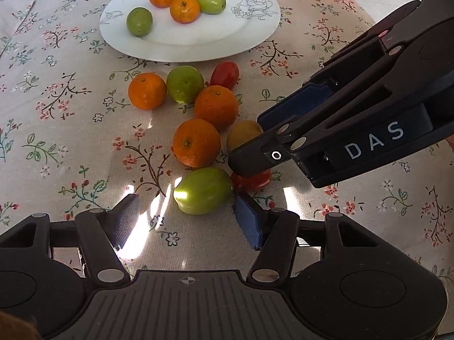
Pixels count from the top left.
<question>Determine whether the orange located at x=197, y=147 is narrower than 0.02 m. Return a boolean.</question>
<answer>False</answer>
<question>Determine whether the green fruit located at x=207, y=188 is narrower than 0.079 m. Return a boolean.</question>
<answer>True</answer>
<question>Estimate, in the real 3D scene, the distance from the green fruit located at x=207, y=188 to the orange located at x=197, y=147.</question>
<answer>0.029 m</answer>
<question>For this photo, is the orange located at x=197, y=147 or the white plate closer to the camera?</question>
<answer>The orange</answer>
